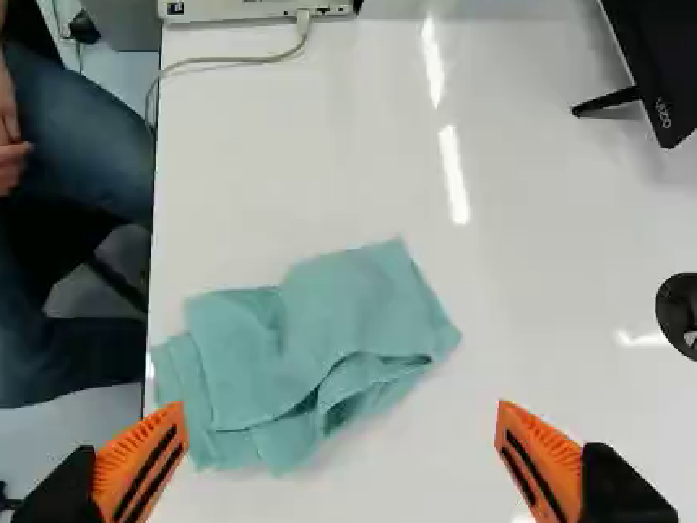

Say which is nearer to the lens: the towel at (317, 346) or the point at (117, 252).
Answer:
The towel at (317, 346)
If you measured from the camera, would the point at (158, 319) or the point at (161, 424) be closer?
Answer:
The point at (161, 424)
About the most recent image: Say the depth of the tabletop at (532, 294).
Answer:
36.1 centimetres
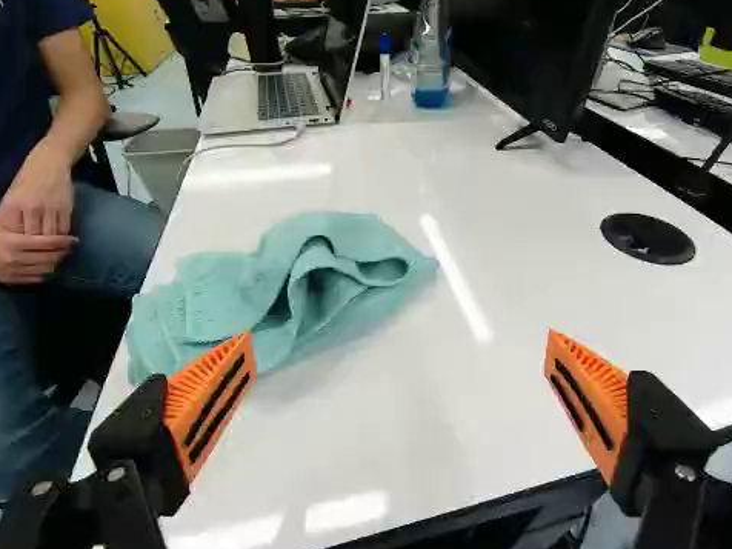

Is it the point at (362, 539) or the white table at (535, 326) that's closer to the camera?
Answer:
The point at (362, 539)
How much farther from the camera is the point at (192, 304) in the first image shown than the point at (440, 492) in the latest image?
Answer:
10.5 centimetres
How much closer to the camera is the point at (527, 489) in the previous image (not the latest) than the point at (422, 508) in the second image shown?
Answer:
6.0 centimetres
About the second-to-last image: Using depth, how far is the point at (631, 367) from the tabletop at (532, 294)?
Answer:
10.4 centimetres
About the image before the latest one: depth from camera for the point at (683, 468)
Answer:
30.0 centimetres
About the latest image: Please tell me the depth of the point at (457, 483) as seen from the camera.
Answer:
20.7 centimetres
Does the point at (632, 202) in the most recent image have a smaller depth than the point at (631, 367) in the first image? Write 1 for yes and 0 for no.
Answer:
0
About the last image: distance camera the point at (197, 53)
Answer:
120.0 centimetres
